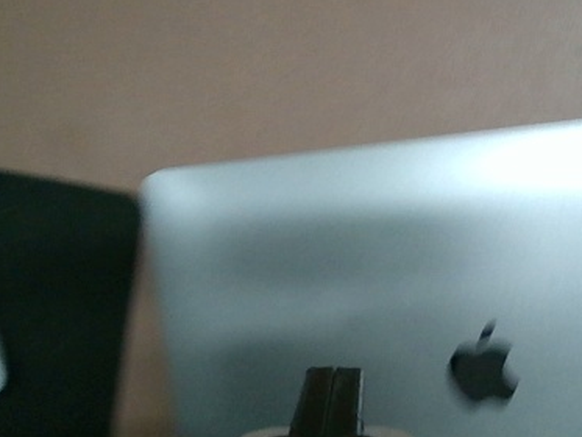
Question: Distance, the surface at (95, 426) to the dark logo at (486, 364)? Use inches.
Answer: The distance is about 8.0 inches.

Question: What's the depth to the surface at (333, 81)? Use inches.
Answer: I'd estimate 11.3 inches.

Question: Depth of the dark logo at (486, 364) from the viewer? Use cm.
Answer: Its depth is about 27.6 centimeters.

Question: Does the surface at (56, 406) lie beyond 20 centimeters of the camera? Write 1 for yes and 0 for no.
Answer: 1

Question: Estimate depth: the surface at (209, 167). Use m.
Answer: 0.300 meters.

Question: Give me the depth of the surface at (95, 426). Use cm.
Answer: Its depth is about 33.5 centimeters.

